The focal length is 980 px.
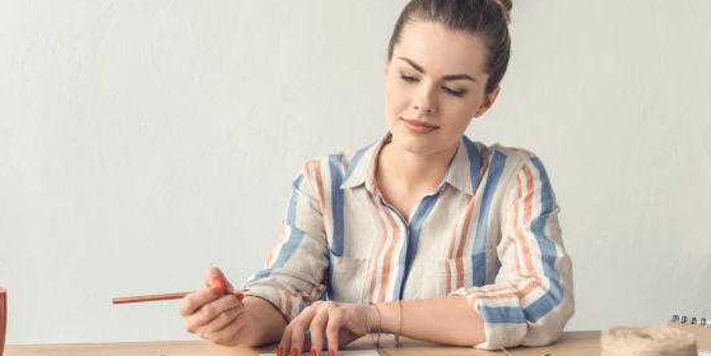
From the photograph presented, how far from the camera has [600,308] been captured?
9.06 feet

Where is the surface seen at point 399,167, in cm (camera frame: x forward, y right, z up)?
(177, 8, 2)

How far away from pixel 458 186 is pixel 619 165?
115 centimetres

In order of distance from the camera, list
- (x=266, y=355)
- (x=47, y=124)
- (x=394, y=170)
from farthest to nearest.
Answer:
(x=47, y=124) > (x=394, y=170) > (x=266, y=355)

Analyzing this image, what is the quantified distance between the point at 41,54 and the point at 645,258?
173 centimetres

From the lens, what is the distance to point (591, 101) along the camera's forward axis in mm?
2714

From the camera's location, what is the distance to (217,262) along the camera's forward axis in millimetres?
2657

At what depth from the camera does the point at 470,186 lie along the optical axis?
174 cm

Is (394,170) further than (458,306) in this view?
Yes

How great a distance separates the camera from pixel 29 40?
255 cm

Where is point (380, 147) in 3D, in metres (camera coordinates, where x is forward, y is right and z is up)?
(1.80, 0.05, 0.06)

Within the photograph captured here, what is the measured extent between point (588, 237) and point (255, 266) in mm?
929

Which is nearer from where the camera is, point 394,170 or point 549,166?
point 394,170

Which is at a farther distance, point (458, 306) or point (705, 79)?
point (705, 79)

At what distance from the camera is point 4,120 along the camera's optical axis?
2.56m

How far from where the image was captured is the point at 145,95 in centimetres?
260

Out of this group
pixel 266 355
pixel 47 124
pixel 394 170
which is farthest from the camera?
pixel 47 124

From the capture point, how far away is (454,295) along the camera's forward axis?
4.90ft

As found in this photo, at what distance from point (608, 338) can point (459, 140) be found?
908 millimetres

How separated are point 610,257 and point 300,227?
130 cm

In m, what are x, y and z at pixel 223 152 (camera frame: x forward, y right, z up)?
(2.63, -0.35, 0.07)

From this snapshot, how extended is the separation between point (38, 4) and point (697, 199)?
1858 mm

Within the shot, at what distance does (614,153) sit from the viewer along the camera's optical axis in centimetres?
273
